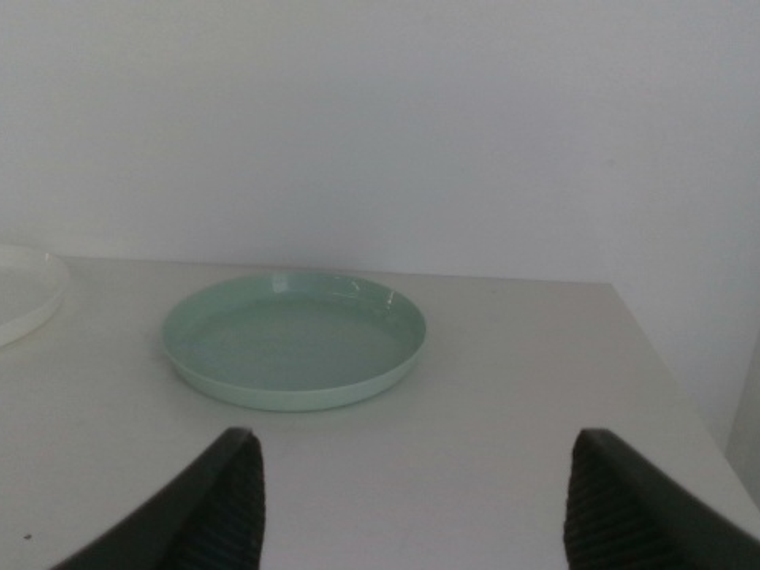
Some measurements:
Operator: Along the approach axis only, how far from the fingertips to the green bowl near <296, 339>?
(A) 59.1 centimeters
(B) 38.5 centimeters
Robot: (B) 38.5 centimeters
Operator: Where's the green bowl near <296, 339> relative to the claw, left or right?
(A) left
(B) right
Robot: (A) left
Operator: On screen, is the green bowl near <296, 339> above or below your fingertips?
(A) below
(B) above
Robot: (B) above
